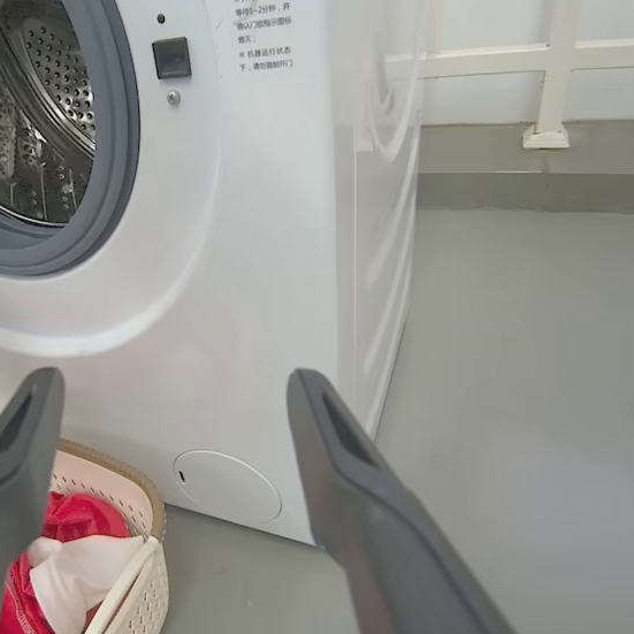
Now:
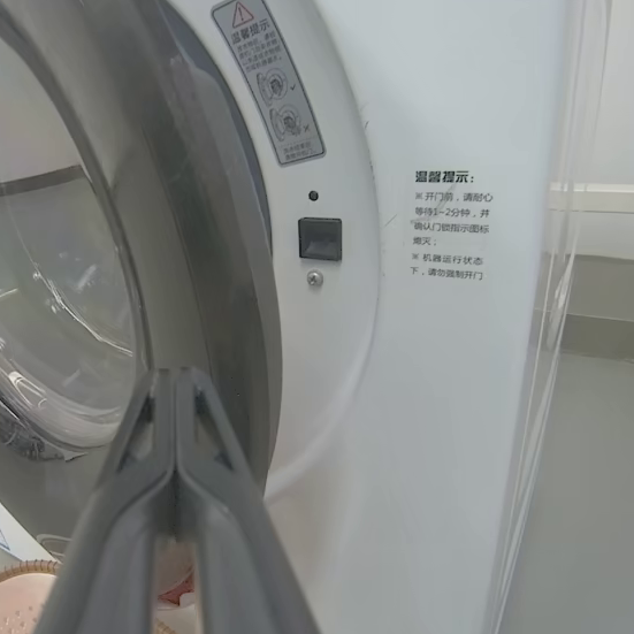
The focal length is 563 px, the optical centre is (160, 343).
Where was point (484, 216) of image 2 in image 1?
[286, 9]
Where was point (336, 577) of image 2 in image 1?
[226, 367]
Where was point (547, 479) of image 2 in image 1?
[418, 311]
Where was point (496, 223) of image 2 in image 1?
[295, 14]
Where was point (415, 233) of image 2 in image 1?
[239, 32]
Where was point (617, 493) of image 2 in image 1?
[474, 314]
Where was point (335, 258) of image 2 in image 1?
[186, 74]
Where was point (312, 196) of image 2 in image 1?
[160, 19]
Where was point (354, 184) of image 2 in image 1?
[191, 1]
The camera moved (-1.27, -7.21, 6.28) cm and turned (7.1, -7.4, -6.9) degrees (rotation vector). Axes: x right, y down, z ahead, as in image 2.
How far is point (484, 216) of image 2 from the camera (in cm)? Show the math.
In image 1: (286, 9)
Lens distortion: small
Without the rotation = (286, 9) rotated by (-7.1, 7.4, 6.9) degrees = (390, 107)
Disparity in y = 107 - 216 = -109 px
Pixels from centre = 107 - 343 = -236 px
Depth = (focal length * move down - pixels from centre * move ahead) / disparity = (563 * (-7.21) - (-236) * 6.28) / (-109) = (-4059.23 - (-1482.08)) / (-109) = -2577.15 / (-109) = 23.6 cm
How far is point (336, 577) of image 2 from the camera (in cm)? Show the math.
In image 1: (226, 367)
Lens distortion: small
Without the rotation = (226, 367) rotated by (-7.1, 7.4, 6.9) degrees = (295, 452)
Disparity in y = 452 - 577 = -125 px
Pixels from centre = 452 - 343 = 109 px
Depth = (focal length * move down - pixels from centre * move ahead) / disparity = (563 * (-7.21) - 109 * 6.28) / (-125) = (-4059.23 - 684.52) / (-125) = -4743.75 / (-125) = 38.0 cm
